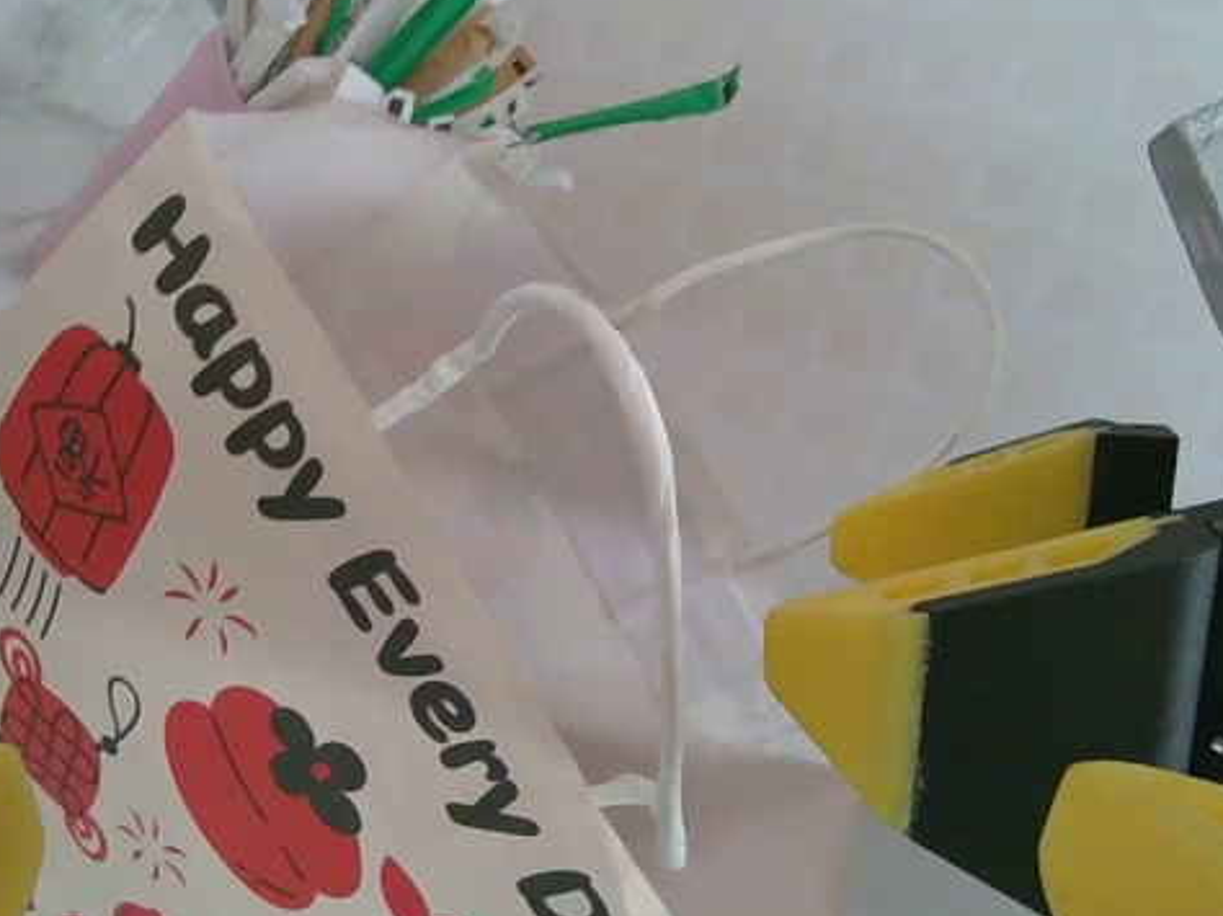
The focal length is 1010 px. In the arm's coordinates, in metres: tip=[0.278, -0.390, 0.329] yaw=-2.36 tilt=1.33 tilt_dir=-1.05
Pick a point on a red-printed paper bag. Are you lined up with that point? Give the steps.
Red-printed paper bag: pixel (339, 883)
Where the gripper would land if lowered vertically: left of the picture
Error right in the picture ≈ 0.067 m
Error up in the picture ≈ 0.039 m
Picture right, in the arm's axes = (cos(yaw), sin(yaw)) = (cos(-2.36), sin(-2.36)) = (-0.710, -0.704)
Picture up, in the arm's axes = (-sin(yaw), cos(yaw)) = (0.704, -0.710)
Move = error right × picture right + error up × picture up = 0.067 × (-0.710, -0.704) + 0.039 × (0.704, -0.710) = (-0.020, -0.075) m
Goal = tip + move = (0.278, -0.390) + (-0.020, -0.075) = (0.258, -0.465) m
Distance to move = √((-0.020)² + (-0.075)²) = 0.078 m
Lined up (within 0.02 m)? 0.078 ≥ 0.02, so no
